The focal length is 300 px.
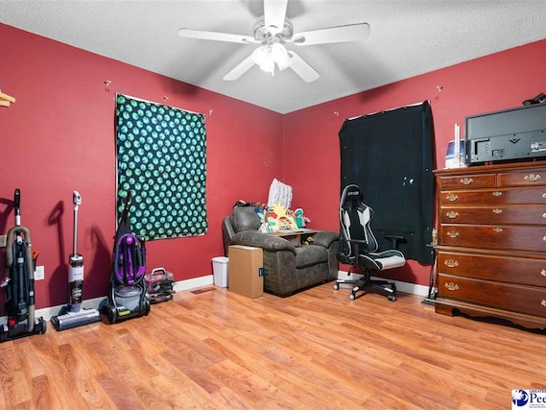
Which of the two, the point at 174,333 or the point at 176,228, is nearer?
the point at 174,333

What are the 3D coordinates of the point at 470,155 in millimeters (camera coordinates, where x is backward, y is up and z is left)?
(-2769, 455, -1796)

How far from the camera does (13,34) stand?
2477 mm

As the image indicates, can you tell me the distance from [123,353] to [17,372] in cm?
59

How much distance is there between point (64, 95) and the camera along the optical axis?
8.98ft

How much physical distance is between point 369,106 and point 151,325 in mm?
3565

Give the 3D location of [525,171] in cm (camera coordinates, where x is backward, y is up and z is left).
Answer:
(-249, 27, -205)

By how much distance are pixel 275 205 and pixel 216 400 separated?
3.04 metres

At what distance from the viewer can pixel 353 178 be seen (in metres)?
4.03

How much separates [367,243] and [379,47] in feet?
6.66

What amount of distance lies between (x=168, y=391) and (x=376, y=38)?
3183 mm

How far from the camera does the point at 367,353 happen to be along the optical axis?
2100 mm

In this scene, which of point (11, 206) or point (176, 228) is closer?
point (11, 206)

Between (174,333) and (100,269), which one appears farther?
(100,269)

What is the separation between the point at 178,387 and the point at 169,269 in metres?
1.93

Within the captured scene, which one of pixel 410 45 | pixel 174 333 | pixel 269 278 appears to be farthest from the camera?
pixel 269 278

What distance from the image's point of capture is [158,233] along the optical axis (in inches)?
132

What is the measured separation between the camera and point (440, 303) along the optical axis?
2.86 metres

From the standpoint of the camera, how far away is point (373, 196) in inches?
151

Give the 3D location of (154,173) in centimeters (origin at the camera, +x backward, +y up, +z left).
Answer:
(-332, 36, 133)

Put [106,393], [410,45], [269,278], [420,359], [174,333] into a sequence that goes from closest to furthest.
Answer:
[106,393] → [420,359] → [174,333] → [410,45] → [269,278]

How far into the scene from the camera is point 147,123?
3.25m

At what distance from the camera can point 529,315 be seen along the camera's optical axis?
244 cm
